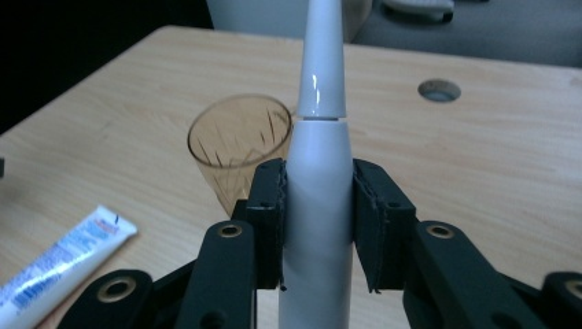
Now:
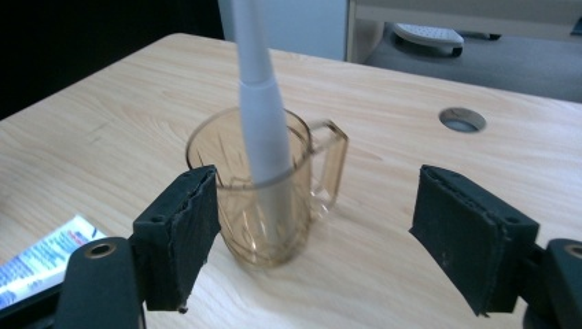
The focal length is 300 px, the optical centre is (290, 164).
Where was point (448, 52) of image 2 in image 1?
[438, 18]
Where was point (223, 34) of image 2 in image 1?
[211, 23]
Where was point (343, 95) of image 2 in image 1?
hidden
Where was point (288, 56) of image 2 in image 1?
[276, 42]
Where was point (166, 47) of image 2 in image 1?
[158, 42]
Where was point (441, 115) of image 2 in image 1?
[420, 88]
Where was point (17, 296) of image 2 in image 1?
[63, 274]
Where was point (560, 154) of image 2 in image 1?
[526, 115]
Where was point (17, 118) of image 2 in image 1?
[28, 123]
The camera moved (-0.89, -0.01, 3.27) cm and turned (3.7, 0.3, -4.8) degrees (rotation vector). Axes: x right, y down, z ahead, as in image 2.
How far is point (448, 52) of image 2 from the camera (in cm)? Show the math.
In image 1: (438, 18)
Lens distortion: small
Corrected for the turn = (438, 18) rotated by (-3.7, -0.3, 4.8) degrees = (443, 54)
Parallax in x = 443 - 448 = -5 px, too small to triangulate
Depth by eye ~ 157.7 cm
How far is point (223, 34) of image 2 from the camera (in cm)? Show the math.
In image 1: (211, 23)
Lens distortion: small
Corrected for the turn = (211, 23) rotated by (-3.7, -0.3, 4.8) degrees = (223, 40)
Parallax in y = 40 - 34 = 6 px, too small to triangulate
Depth by eye ~ 163.2 cm
